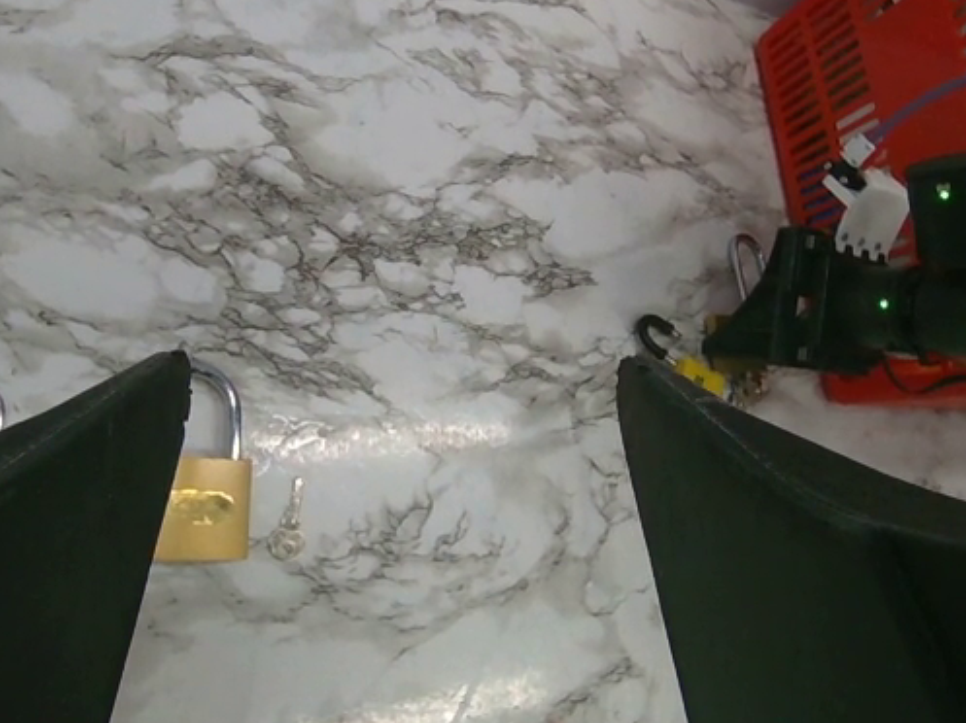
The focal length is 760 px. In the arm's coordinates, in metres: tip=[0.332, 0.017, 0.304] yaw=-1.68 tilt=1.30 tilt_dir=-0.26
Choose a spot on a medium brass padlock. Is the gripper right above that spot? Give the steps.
Medium brass padlock: at (205, 502)
Spot straight below the gripper: (143, 500)
Gap right in the picture ≈ 0.027 m
Gap up in the picture ≈ -0.001 m
Picture right, in the arm's axes = (cos(yaw), sin(yaw)) = (cos(-1.68), sin(-1.68)) = (-0.109, -0.994)
Picture up, in the arm's axes = (-sin(yaw), cos(yaw)) = (0.994, -0.109)
Move = gap right * picture right + gap up * picture up = 0.027 * (-0.109, -0.994) + (-0.001) * (0.994, -0.109) = (-0.004, -0.027) m
Target = tip + move = (0.332, 0.017) + (-0.004, -0.027) = (0.328, -0.010) m
Distance to move = sqrt((-0.004)^2 + (-0.027)^2) = 0.027 m
Lined up (within 0.02 m)? 0.027 >= 0.02, so no
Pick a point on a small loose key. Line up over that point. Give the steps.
Small loose key: at (286, 529)
Spot straight below the gripper: (143, 500)
Gap right in the picture ≈ 0.077 m
Gap up in the picture ≈ -0.012 m
Picture right, in the arm's axes = (cos(yaw), sin(yaw)) = (cos(-1.68), sin(-1.68)) = (-0.109, -0.994)
Picture up, in the arm's axes = (-sin(yaw), cos(yaw)) = (0.994, -0.109)
Move = gap right * picture right + gap up * picture up = 0.077 * (-0.109, -0.994) + (-0.012) * (0.994, -0.109) = (-0.020, -0.075) m
Target = tip + move = (0.332, 0.017) + (-0.020, -0.075) = (0.312, -0.058) m
Distance to move = sqrt((-0.020)^2 + (-0.075)^2) = 0.078 m
Lined up before the move (within 0.02 m)? 0.078 >= 0.02, so no
